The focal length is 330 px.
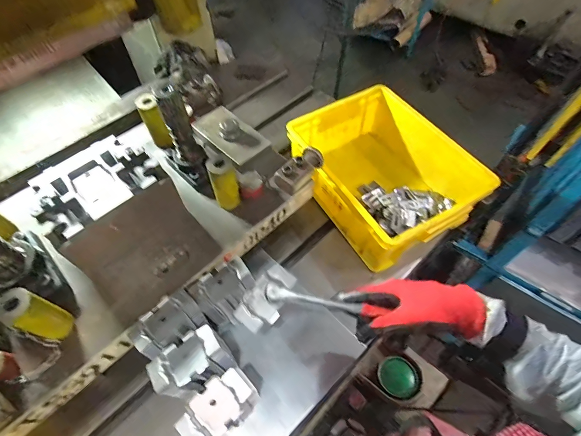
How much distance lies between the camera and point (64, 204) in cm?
44.1

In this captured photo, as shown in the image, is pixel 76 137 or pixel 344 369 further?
pixel 76 137

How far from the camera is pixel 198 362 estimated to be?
16.63 inches

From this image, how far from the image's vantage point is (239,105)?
94.6 centimetres

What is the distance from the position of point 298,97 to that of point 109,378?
0.824 meters

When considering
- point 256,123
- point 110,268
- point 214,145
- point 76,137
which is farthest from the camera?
point 256,123

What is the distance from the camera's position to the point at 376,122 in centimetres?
82.5

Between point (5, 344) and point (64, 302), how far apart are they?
0.272ft

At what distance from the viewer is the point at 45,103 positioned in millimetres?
1035

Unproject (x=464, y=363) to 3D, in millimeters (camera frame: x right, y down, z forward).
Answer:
(200, 168, 389)

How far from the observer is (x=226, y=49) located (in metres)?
2.007

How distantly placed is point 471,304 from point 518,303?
74.4 centimetres

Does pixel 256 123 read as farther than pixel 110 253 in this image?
Yes

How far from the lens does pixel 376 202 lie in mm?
686

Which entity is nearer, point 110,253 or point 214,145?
point 110,253

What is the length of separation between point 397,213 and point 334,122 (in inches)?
10.43

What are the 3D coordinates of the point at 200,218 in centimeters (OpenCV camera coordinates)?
(-15.1, 0.1, 54.9)

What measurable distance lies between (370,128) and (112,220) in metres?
0.636

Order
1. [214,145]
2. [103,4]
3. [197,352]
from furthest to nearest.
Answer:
[214,145] → [197,352] → [103,4]

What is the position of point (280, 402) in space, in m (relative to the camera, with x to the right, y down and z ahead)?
(-0.016, 0.294, 0.528)

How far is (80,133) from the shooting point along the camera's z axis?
2.618 feet

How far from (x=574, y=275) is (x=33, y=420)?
4.155 ft

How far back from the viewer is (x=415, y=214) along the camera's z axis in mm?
648
